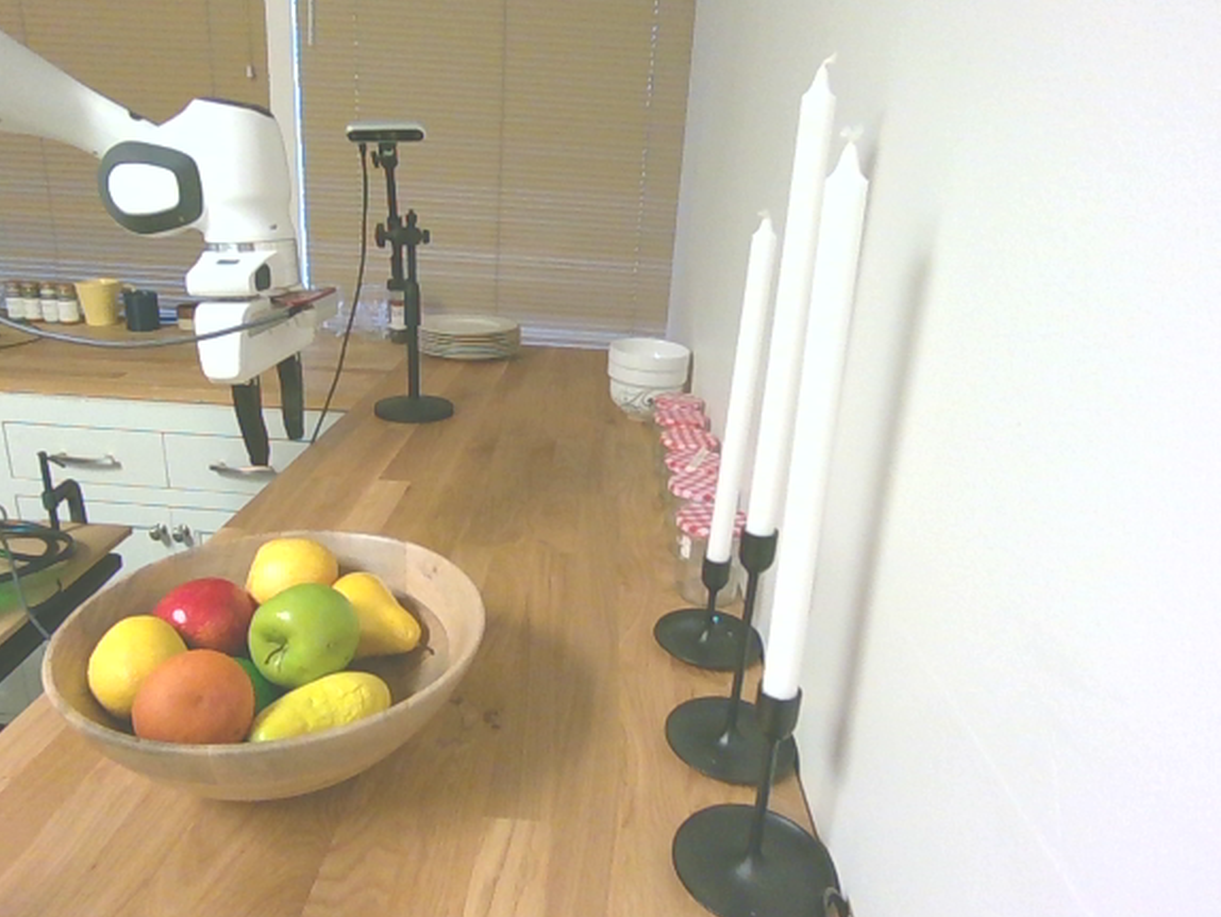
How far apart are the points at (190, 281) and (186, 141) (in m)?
0.13
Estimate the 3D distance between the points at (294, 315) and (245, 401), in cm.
12.1
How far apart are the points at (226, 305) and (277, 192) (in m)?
0.12
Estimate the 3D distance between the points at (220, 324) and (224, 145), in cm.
16.3
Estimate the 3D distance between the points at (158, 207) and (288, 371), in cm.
21.1
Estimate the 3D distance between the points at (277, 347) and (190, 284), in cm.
11.3
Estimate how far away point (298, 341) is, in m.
0.90
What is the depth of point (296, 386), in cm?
91.2
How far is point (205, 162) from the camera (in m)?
0.77
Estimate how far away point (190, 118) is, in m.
0.76
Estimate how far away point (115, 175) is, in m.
0.77
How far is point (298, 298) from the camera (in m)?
0.90
